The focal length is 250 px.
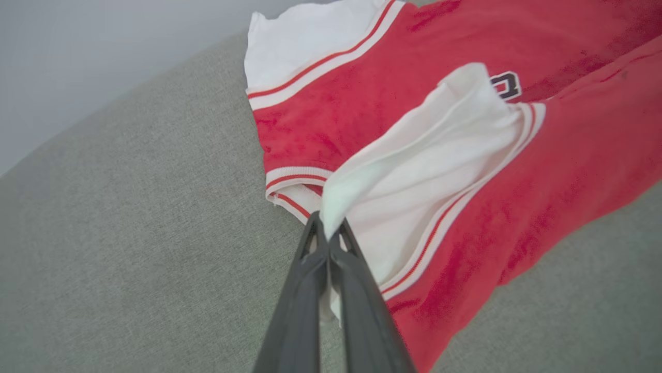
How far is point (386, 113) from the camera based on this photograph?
0.699ft

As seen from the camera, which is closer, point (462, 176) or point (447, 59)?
point (462, 176)

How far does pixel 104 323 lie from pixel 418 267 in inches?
10.14

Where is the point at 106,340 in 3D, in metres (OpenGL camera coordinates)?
(-0.184, -0.135, -0.199)

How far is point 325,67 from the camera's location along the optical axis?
234 mm

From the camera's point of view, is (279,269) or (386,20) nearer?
(279,269)

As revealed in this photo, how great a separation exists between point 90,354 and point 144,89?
26.0 cm

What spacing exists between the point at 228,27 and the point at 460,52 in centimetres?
33.5

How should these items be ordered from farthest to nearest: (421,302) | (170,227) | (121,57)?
(121,57) > (170,227) > (421,302)

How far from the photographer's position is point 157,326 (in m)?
0.194

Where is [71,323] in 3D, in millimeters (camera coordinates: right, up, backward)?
(-229, -130, -211)

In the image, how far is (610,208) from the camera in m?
0.174

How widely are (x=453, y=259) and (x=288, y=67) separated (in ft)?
0.696

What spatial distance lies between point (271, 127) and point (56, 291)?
0.256 metres

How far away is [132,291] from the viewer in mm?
207

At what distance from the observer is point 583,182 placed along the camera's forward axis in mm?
175

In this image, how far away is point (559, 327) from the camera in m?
0.162

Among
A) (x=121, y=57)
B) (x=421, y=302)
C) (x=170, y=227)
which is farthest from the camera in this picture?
(x=121, y=57)

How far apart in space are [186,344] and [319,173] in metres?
0.163

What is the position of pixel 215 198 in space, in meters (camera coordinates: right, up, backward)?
(-0.098, -0.019, -0.219)

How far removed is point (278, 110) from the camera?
8.97 inches

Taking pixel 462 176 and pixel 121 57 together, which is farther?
pixel 121 57

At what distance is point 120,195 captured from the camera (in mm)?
240
